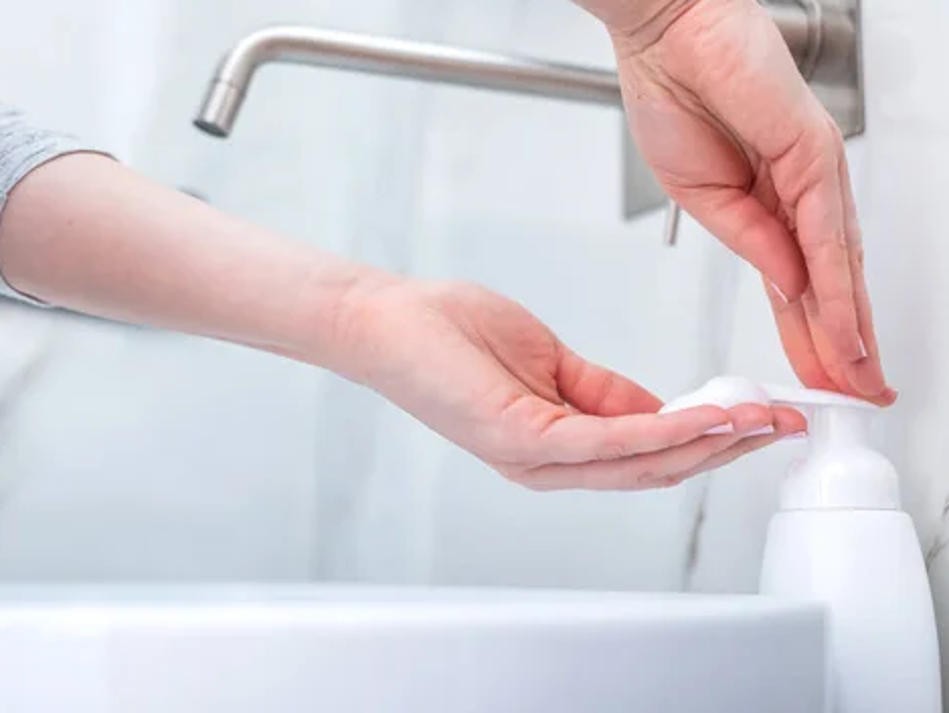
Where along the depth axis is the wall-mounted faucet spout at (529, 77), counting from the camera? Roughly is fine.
approx. 27 in
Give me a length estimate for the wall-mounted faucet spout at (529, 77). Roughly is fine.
approx. 9 in
